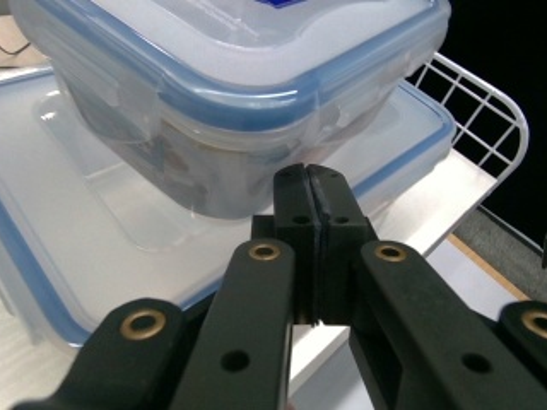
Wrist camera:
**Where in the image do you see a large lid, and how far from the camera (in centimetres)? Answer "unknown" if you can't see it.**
(21, 231), 11 cm

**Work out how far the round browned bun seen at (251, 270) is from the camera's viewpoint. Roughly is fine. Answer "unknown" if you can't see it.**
unknown

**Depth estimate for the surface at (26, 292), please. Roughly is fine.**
The camera sees the surface at (26, 292) at a depth of 10 cm.

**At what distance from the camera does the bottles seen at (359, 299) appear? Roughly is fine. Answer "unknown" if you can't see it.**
unknown

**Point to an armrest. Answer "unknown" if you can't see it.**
unknown

